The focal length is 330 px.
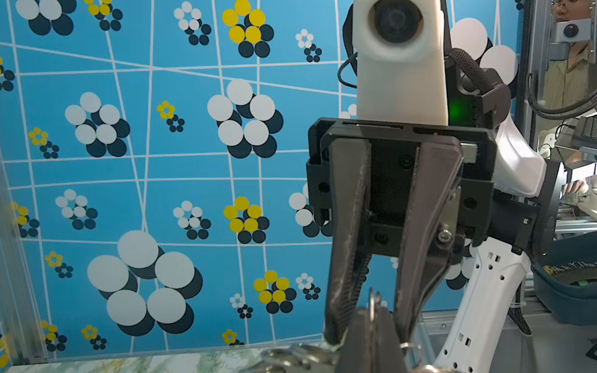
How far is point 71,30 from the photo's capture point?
62.9cm

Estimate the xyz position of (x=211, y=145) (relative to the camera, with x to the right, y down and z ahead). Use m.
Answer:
(-0.159, -0.082, 0.675)

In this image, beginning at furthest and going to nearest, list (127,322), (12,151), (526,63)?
(127,322)
(12,151)
(526,63)

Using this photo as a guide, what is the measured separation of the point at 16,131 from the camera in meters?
0.702

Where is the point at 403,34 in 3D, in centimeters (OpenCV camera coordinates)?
(4.5, -6.1, 12.6)

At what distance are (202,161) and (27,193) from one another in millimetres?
325

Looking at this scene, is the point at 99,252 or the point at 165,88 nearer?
the point at 165,88

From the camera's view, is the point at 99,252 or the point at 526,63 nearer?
the point at 526,63

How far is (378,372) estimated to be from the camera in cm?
7.2

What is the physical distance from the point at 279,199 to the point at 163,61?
0.323 metres

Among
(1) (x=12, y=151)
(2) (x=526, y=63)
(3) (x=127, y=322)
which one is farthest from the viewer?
(3) (x=127, y=322)

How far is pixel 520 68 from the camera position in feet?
1.779

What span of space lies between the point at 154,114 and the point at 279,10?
0.296 meters

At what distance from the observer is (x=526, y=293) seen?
0.707 meters

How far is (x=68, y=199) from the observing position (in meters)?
0.740

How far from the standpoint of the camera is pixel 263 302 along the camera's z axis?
774 millimetres

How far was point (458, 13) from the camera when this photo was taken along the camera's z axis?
530 millimetres

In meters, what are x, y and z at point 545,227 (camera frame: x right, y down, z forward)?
(0.318, 0.052, 0.370)

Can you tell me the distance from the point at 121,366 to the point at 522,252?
2.422 ft

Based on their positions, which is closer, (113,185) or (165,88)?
(165,88)

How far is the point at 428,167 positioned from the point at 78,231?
0.783 m

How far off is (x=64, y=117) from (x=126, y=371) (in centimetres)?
45.1

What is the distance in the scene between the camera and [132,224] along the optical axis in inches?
29.39
